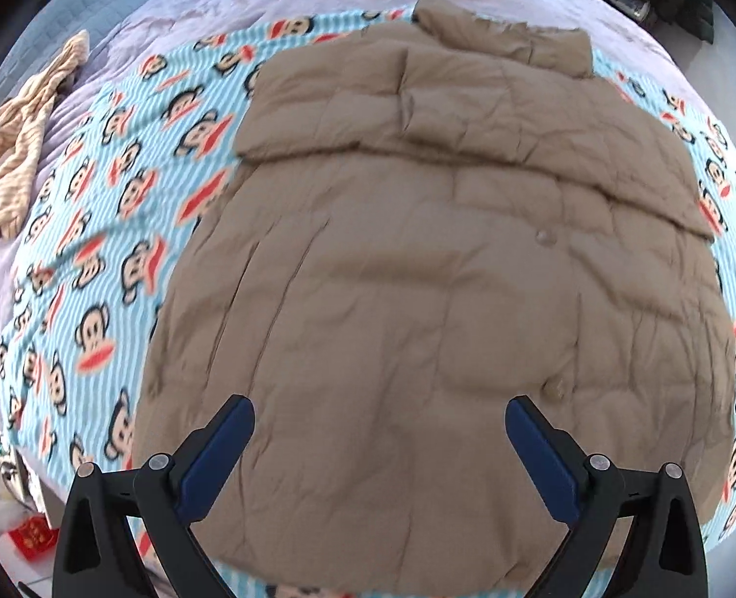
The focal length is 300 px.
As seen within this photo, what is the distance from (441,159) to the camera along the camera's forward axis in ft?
0.712

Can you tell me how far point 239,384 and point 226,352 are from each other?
23mm

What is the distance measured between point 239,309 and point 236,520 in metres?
0.140

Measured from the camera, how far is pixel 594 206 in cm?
19.3

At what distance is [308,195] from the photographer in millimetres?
214

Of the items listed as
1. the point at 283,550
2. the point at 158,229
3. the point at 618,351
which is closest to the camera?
the point at 283,550

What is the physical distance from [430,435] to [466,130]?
221 mm

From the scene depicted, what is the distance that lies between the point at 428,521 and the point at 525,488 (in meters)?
0.059

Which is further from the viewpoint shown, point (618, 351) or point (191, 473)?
point (618, 351)

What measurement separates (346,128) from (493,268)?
16.0 cm

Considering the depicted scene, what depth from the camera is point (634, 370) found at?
14.7 cm

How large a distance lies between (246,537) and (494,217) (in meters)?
0.269

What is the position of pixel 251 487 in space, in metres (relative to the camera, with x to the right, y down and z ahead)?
(-0.072, 0.113, 0.148)

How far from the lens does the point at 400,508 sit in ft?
0.453

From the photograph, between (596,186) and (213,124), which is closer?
(596,186)

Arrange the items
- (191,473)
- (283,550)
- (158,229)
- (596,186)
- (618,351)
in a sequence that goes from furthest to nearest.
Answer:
(158,229) → (596,186) → (618,351) → (283,550) → (191,473)

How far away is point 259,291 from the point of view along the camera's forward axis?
189mm

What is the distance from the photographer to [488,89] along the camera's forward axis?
0.688 ft

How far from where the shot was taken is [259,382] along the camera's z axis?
17.0 cm

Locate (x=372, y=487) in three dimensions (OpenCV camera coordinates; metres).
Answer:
(0.002, 0.103, 0.143)

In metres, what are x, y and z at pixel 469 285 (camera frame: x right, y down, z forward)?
(0.059, -0.008, 0.169)

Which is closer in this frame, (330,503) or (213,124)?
(330,503)

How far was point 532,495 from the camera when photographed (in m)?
0.130
